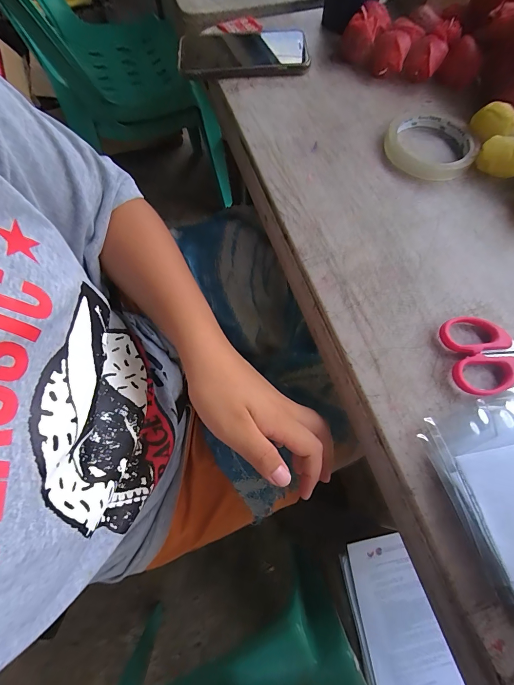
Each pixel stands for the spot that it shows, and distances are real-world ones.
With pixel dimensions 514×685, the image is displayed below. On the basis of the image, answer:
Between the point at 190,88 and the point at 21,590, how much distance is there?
997 millimetres

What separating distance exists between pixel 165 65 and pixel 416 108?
31.38 inches

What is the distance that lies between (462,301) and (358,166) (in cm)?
17.3

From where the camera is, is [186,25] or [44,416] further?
[186,25]

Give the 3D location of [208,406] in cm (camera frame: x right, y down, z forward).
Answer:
(-3.4, 4.5, 22.6)

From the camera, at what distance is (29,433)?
0.582 ft

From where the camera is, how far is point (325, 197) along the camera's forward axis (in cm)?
31.4

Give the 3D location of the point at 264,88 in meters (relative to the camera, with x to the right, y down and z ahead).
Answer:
(0.009, -0.301, 0.382)

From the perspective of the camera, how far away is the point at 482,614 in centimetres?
19.2

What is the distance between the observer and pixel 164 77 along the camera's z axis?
850 millimetres

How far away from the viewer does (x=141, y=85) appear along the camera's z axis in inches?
33.43

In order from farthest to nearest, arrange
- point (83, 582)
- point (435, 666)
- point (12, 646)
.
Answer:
1. point (435, 666)
2. point (83, 582)
3. point (12, 646)

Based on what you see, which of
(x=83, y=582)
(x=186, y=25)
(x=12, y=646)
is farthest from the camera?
(x=186, y=25)

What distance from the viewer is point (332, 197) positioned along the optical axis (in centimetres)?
31.4

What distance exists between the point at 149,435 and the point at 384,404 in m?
0.216

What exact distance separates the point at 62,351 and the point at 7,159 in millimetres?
122

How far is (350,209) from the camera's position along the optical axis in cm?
31.0

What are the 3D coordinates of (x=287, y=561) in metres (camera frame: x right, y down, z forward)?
(0.078, 0.551, 0.809)

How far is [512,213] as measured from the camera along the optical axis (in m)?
0.312

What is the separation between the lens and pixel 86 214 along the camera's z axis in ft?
0.873

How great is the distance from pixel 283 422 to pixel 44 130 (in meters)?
0.270

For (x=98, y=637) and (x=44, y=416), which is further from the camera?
(x=98, y=637)

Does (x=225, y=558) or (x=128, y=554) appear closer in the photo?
(x=128, y=554)
